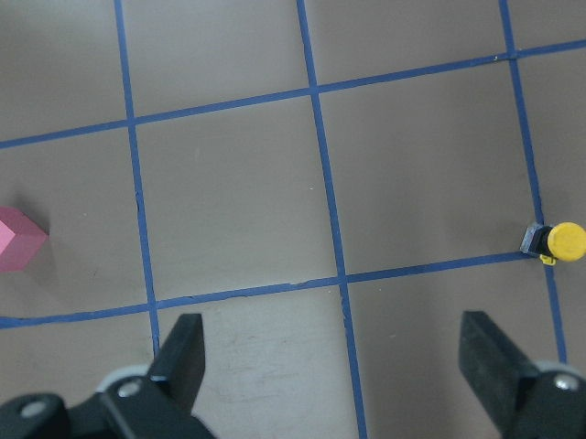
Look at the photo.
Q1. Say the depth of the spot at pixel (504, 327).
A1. 496 millimetres.

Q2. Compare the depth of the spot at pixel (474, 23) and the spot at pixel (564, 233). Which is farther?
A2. The spot at pixel (474, 23).

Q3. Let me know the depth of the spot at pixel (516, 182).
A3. 504 millimetres.

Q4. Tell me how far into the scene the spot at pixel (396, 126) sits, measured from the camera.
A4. 519 millimetres.

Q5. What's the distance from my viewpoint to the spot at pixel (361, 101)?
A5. 524 millimetres.

